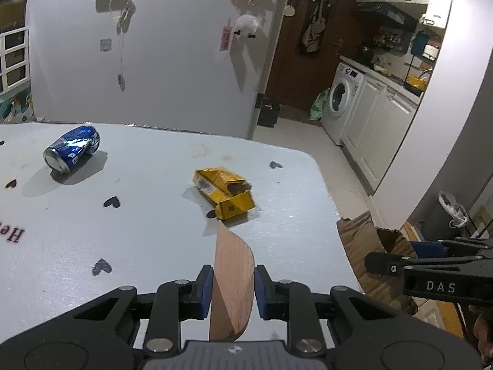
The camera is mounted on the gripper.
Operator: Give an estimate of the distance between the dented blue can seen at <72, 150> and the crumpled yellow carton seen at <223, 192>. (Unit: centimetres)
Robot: 26.8 cm
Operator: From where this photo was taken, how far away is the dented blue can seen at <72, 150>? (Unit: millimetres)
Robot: 355 mm
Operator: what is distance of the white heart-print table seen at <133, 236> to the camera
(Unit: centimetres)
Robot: 31.6 cm
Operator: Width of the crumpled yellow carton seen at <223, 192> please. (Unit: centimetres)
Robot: 6.3 cm
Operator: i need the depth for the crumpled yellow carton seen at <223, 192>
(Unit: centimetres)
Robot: 37.3 cm
